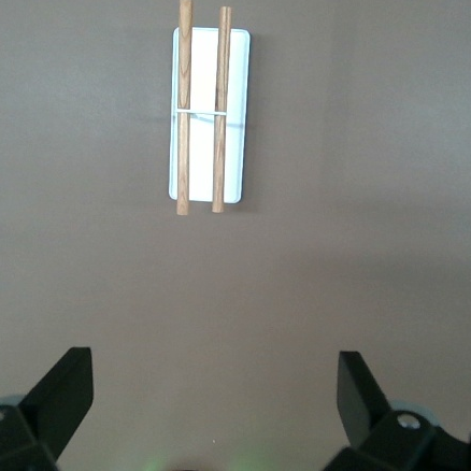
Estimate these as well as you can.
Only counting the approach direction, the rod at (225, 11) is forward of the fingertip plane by 34 cm.
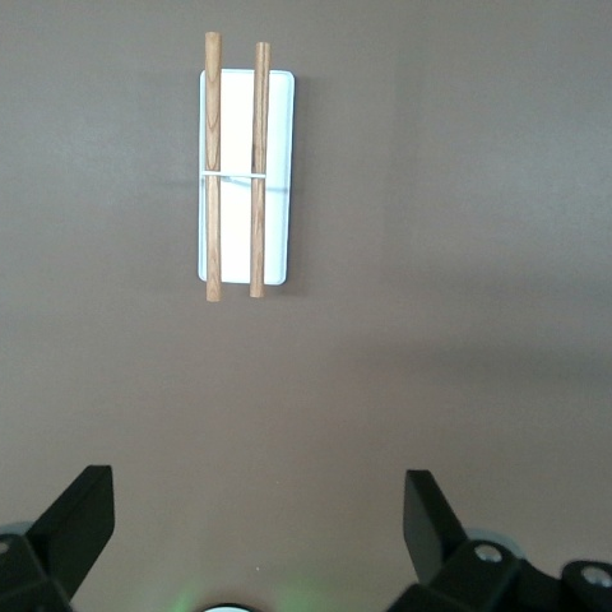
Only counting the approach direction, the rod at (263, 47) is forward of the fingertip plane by 32 cm.
